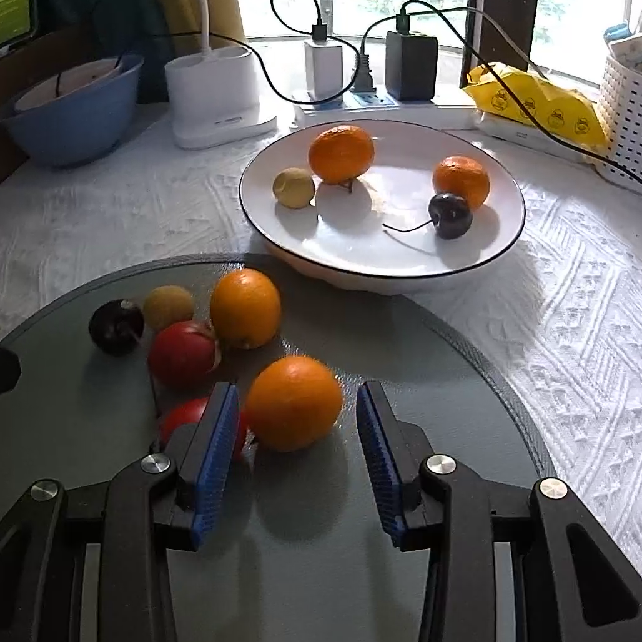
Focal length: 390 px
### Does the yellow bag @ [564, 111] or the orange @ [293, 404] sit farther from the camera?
The yellow bag.

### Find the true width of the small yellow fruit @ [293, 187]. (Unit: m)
About 0.026 meters.

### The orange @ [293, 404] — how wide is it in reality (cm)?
About 3.6 centimeters.

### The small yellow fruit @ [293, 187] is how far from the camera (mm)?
About 233 millimeters.

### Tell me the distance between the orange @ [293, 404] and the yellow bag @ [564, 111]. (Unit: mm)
About 342 millimeters.

